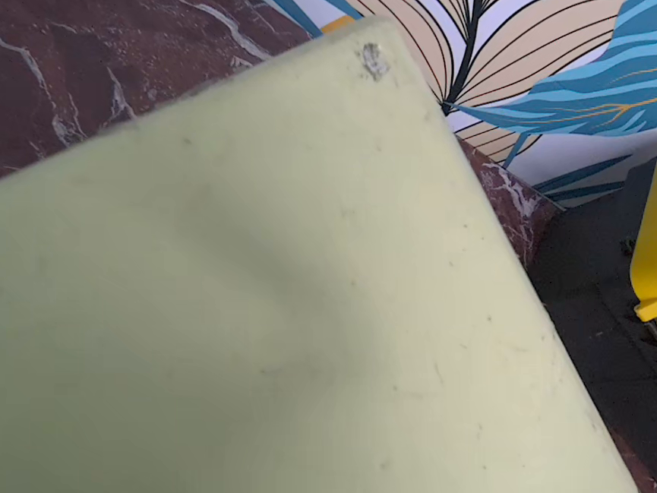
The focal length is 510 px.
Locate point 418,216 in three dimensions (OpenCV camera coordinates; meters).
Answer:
(0.027, -0.008, 0.151)

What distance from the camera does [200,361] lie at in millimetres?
104

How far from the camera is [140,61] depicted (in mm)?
366

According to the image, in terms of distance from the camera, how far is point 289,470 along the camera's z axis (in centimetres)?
11.0

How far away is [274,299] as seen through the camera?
0.12 meters

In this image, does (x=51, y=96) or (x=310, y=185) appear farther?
(x=51, y=96)

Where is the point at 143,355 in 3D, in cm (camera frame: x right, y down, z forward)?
(-3.5, 1.9, 9.8)

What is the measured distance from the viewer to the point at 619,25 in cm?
41.2

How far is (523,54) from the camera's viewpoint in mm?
454

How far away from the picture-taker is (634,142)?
0.53 metres

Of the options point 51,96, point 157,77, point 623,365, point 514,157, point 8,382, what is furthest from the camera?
point 514,157

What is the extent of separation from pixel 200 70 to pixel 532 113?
33.2 cm

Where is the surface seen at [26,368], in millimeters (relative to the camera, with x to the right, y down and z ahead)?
(-50, 19, 87)

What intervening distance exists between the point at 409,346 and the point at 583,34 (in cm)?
39.8

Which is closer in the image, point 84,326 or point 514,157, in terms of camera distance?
point 84,326

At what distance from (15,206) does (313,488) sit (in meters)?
0.08

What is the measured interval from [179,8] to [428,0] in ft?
0.66

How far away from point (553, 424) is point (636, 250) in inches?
12.51

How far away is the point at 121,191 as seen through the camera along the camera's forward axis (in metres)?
0.10

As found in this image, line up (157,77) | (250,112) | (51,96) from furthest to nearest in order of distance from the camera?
1. (157,77)
2. (51,96)
3. (250,112)

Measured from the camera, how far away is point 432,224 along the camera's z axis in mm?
154

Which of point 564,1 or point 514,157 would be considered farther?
point 514,157

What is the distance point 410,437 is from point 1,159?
0.29m
